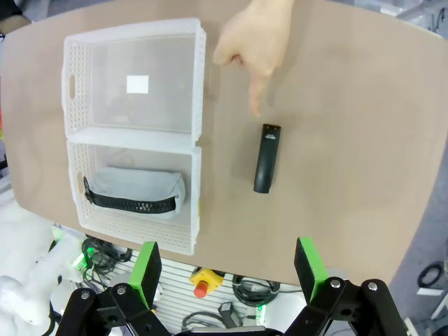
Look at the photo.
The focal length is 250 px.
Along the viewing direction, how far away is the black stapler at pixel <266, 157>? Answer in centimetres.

41.8 cm from the camera.

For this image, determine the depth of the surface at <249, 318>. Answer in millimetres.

The surface at <249, 318> sits about 757 mm away.

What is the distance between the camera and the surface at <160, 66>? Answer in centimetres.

The depth is 44.2 cm.

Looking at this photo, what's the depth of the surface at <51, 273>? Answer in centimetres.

About 66.7 cm.

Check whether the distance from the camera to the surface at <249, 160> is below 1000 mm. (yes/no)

Yes.

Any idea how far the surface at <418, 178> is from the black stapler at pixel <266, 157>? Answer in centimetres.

About 32.5 cm.

